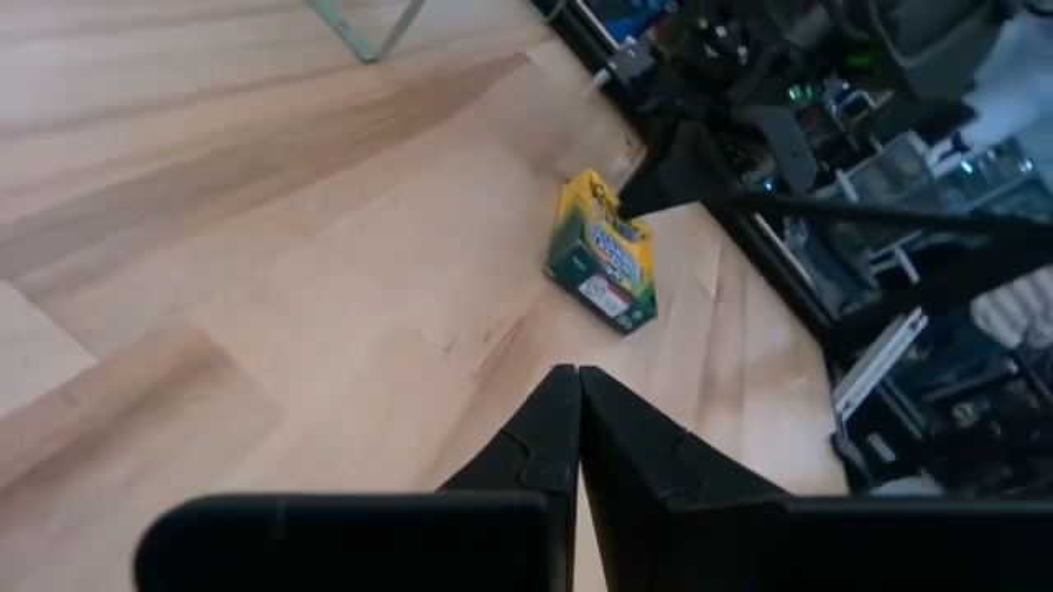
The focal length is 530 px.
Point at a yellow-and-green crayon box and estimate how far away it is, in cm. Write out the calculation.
Position in the image: (601, 254)
Edges: (558, 209), (656, 307)
Size in pixels = √((656 - 558)² + (307 - 209)²) = 139 px
Actual size ≈ 9.1 cm
Distance from the camera = focal length · actual size / size in pixels = 530 · 9.1 / 139 = 34.7 cm
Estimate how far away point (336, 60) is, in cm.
28.4
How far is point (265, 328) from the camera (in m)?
0.181
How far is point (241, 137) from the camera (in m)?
0.215
